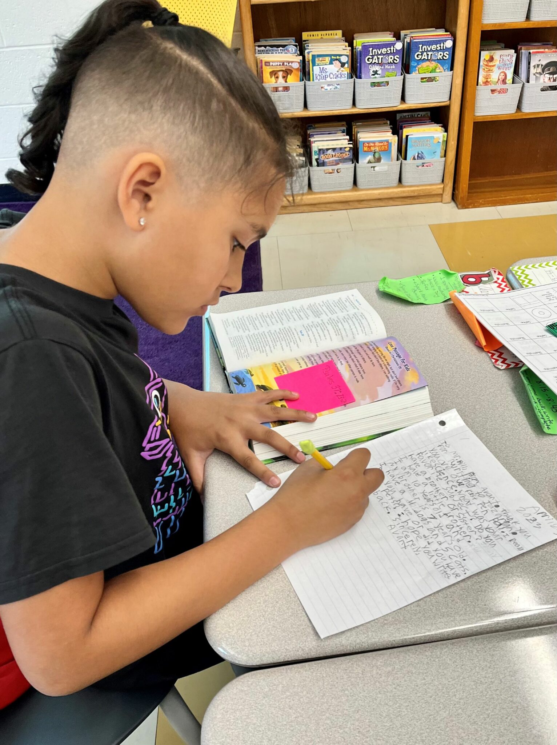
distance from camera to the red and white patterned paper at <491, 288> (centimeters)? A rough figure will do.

121

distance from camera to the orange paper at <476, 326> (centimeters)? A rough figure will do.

113

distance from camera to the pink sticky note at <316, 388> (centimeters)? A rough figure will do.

106

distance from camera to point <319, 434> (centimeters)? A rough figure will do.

101

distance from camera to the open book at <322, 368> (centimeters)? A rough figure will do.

108

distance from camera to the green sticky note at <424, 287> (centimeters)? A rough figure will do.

124

